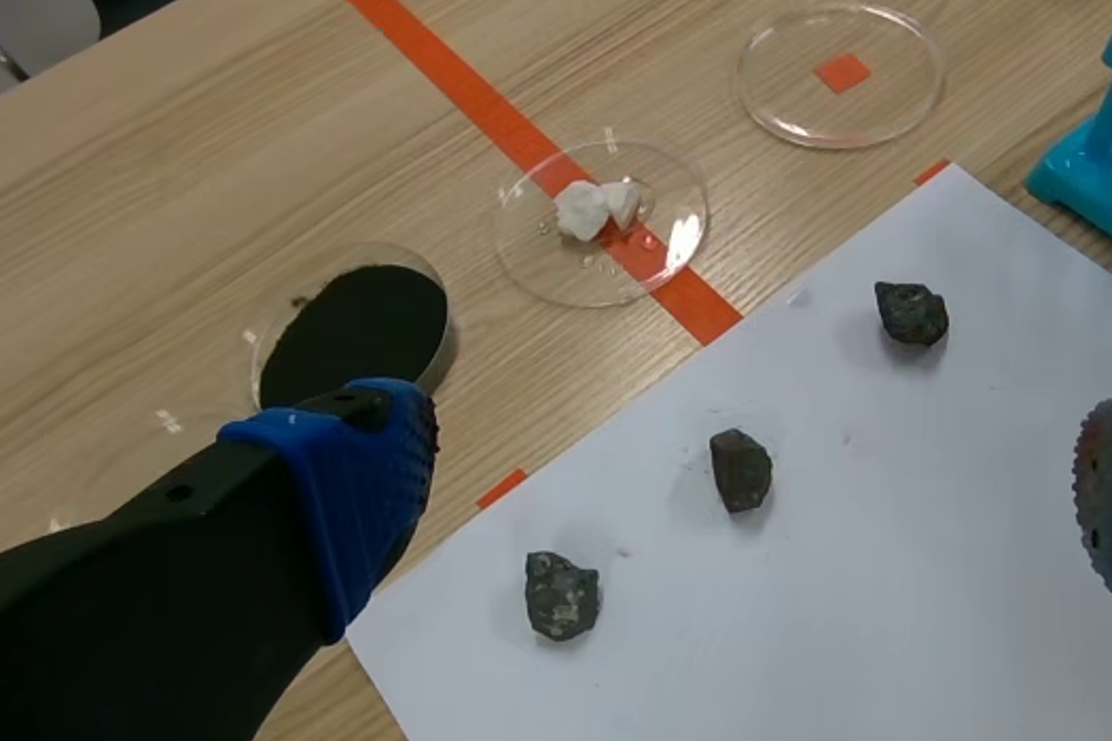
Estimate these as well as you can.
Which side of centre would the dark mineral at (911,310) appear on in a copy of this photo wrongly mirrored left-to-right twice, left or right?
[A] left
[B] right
B
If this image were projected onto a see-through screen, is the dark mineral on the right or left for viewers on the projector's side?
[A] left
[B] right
B
